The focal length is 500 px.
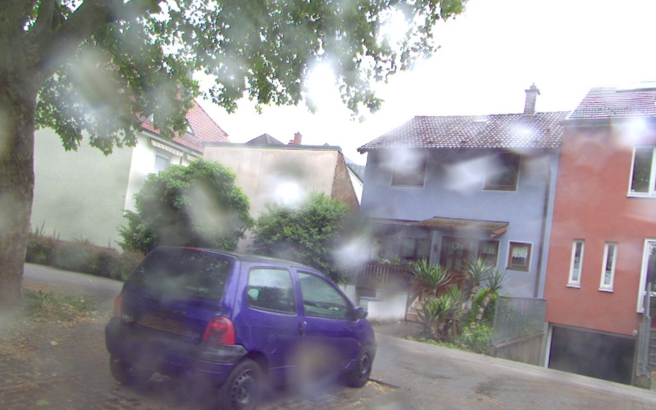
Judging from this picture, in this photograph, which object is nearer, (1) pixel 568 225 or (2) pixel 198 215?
(1) pixel 568 225

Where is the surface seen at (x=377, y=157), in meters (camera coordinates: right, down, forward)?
(1.92, -1.74, 19.61)

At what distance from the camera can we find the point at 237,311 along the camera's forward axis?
4.18 m

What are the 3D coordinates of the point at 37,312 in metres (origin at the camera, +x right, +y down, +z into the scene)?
(-4.44, 1.59, 7.66)

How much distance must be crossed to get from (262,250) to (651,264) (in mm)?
12280

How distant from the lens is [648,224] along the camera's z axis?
47.3 ft

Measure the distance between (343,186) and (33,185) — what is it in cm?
1499

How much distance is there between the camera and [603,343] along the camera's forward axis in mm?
14678

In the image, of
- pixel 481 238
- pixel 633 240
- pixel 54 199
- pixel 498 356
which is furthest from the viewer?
pixel 54 199

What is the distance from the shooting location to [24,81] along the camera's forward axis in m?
7.92

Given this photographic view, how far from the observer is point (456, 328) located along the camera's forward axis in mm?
11493

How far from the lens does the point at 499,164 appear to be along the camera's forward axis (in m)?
19.8

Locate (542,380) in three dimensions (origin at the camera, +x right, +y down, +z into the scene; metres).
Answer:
(3.50, 2.74, 7.86)

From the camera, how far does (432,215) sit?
1798 centimetres

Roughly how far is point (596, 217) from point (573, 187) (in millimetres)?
1129

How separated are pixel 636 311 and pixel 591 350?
1747 mm

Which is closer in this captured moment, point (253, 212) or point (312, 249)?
point (312, 249)

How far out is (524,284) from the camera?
15891 millimetres

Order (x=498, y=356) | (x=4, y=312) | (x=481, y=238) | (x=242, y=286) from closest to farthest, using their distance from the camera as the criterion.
(x=242, y=286) → (x=4, y=312) → (x=498, y=356) → (x=481, y=238)

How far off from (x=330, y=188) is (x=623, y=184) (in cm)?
1073

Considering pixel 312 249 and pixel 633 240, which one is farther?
pixel 312 249

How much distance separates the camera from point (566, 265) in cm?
1536

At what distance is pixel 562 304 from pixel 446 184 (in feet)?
18.0
